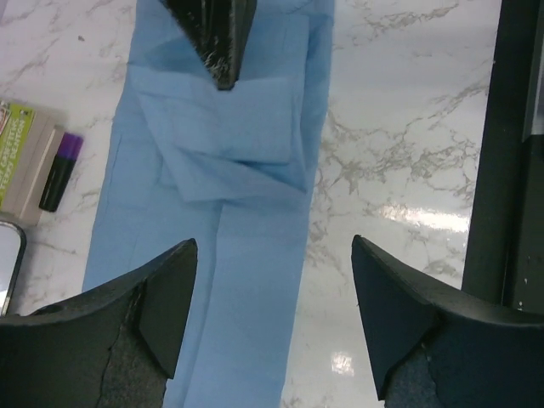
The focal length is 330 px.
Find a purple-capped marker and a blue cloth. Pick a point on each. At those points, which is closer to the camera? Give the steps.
Purple-capped marker: at (63, 165), depth ≈ 42.7 cm
Blue cloth: at (233, 187), depth ≈ 33.7 cm
Compare the depths: 33.7 < 42.7
Closer to the camera: blue cloth
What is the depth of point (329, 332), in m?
0.320
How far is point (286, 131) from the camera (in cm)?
25.4
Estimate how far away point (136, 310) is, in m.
0.085
